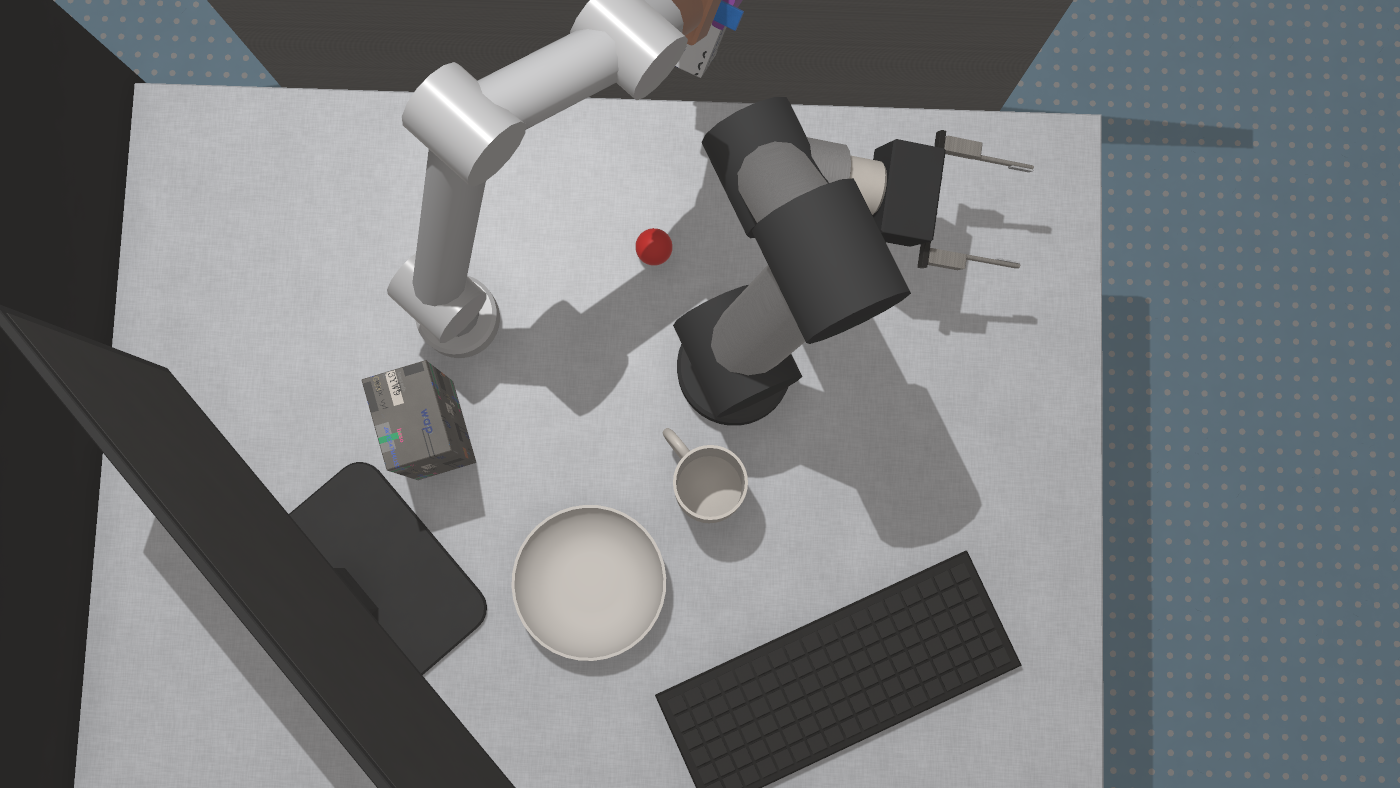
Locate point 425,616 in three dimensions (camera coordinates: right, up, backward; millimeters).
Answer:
(-285, -231, -1448)

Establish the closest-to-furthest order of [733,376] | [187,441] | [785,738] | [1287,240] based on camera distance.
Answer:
[187,441], [733,376], [785,738], [1287,240]

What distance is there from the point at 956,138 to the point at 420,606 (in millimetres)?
722

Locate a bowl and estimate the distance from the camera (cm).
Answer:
(588, 582), 145.9 cm

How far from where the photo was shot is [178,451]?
117.8 cm

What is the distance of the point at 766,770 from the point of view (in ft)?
4.67

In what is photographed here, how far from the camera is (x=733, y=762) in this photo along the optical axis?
1427mm

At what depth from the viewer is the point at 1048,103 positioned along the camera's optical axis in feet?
7.07

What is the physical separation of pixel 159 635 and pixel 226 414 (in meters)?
0.24

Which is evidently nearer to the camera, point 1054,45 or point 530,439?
point 530,439

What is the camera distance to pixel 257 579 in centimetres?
109.6

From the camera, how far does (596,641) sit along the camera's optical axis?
143.9 centimetres

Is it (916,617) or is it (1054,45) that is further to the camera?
(1054,45)

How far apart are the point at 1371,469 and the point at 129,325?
173.3 centimetres

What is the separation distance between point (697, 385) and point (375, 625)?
1.322 feet

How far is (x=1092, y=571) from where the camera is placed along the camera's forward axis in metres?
1.47

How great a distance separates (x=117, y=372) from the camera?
1198 millimetres

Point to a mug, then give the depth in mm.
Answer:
(707, 480), 1472 mm

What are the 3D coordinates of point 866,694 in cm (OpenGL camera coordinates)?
(17.2, -31.0, -143.6)
